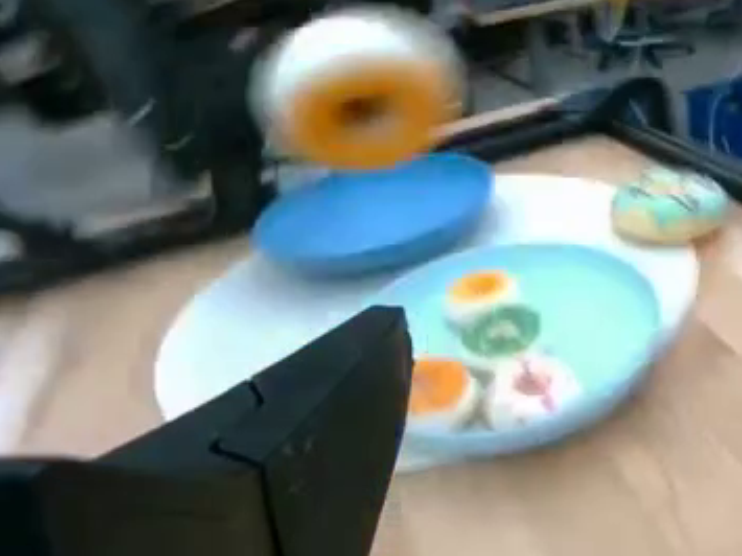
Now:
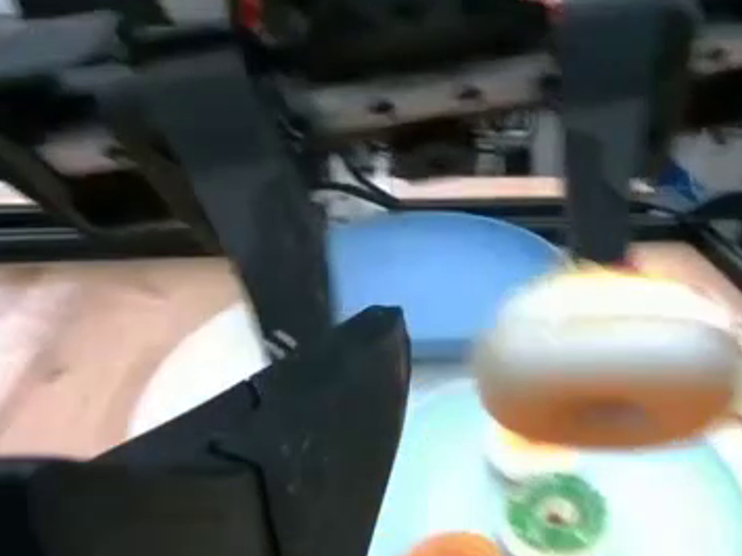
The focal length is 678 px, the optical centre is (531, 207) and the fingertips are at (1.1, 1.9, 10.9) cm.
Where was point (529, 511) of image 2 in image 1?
[479, 335]
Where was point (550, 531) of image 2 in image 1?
[497, 343]
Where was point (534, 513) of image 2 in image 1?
[483, 335]
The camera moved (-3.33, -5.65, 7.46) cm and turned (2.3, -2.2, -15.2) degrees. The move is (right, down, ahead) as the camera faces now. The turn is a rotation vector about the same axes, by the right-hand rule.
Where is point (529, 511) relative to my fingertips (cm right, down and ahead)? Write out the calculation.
Same point in image 1: (479, 335)
Lens distortion: small
Without the rotation = (479, 335) rotated by (-2.3, 2.2, 15.2) degrees = (469, 348)
Disparity in y = 348 - 511 = -163 px
Pixels from centre = 348 - 207 = 141 px
Depth = (focal length × move down - pixels from centre × move ahead) / disparity = (678 × (-5.65) - 141 × 7.46) / (-163) = (-3830.7 - 1051.86) / (-163) = -4882.56 / (-163) = 30.0 cm
Right of the camera = (x - centre x) × depth / focal length = (529 - 531) × 30.0 / 678 = -0.1 cm
Down from the camera = (y - centre y) × depth / focal length = (511 - 207) × 30.0 / 678 = 13.5 cm
From the fingertips = (right, down, depth) - fingertips = (-0.1, 13.5, 30.0) - (1.1, 1.9, 10.9) = (-1.2, 11.6, 19.1) cm
If I closed now, would that point be between the fingertips? no
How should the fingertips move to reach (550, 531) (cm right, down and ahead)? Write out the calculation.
Same point in image 1: (497, 343)
Lens distortion: small
Without the rotation = (497, 343) rotated by (-2.3, 2.2, 15.2) degrees = (484, 361)
Disparity in y = 361 - 531 = -170 px
Pixels from centre = 361 - 207 = 154 px
Depth = (focal length × move down - pixels from centre × move ahead) / disparity = (678 × (-5.65) - 154 × 7.46) / (-170) = (-3830.7 - 1148.84) / (-170) = -4979.54 / (-170) = 29.3 cm
Right of the camera = (x - centre x) × depth / focal length = (550 - 531) × 29.3 / 678 = 0.8 cm
Down from the camera = (y - centre y) × depth / focal length = (531 - 207) × 29.3 / 678 = 14.0 cm
From the fingertips = (right, down, depth) - fingertips = (0.8, 14.0, 29.3) - (1.1, 1.9, 10.9) = (-0.3, 12.1, 18.4) cm
If I closed now, would that point be between the fingertips? no
